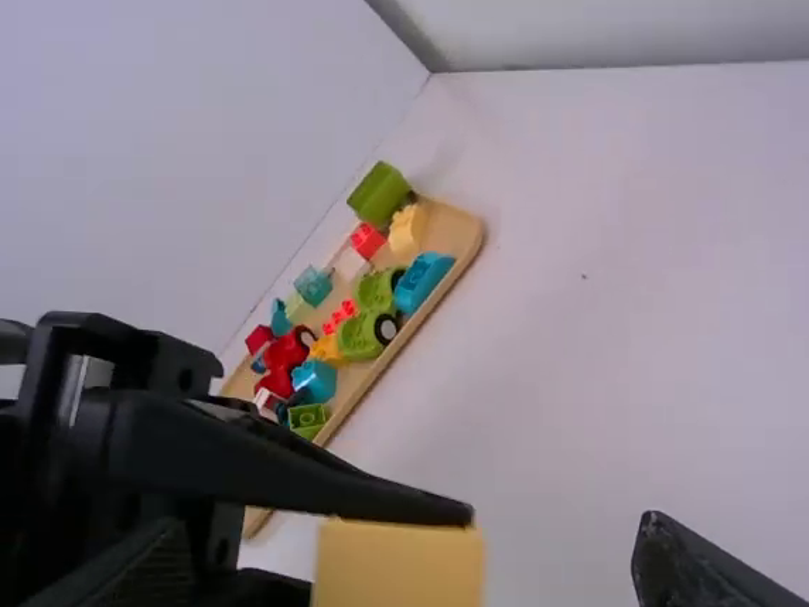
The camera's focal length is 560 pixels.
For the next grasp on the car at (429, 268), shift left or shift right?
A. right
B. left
A. right
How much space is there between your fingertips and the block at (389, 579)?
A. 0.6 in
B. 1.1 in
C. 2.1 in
A. 0.6 in
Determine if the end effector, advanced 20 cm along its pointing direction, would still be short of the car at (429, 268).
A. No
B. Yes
B. Yes
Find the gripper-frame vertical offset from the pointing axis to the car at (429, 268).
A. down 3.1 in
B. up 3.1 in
A. down 3.1 in
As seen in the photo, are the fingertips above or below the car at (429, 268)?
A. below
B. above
A. below
